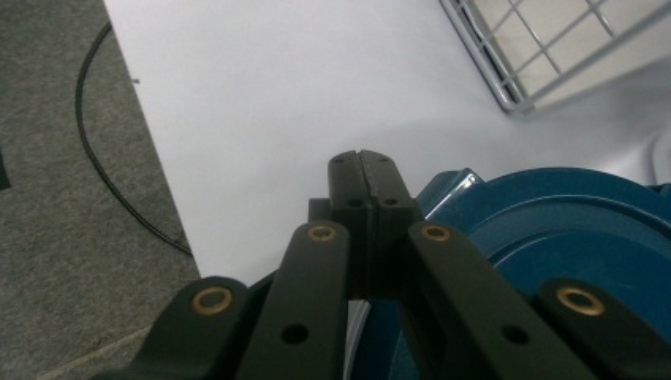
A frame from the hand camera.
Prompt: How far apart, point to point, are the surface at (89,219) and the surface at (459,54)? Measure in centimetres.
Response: 85.7 cm

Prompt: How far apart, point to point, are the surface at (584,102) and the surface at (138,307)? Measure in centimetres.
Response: 84.8 cm

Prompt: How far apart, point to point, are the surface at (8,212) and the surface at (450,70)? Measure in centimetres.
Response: 96.1 cm

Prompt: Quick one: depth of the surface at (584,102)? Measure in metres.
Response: 0.200 m

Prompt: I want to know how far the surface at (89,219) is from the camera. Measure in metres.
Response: 0.766 m

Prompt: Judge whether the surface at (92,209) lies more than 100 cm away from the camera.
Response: No

